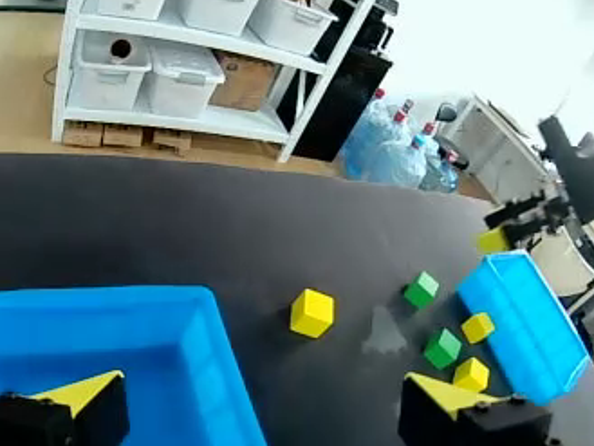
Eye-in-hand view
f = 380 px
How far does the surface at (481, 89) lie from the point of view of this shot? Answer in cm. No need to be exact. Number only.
279
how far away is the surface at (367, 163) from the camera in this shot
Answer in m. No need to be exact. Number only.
1.89
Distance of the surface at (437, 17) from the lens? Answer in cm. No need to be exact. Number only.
220
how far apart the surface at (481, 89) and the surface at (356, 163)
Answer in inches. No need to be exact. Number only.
66
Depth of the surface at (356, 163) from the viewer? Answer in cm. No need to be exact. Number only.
199
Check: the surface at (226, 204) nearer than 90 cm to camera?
yes
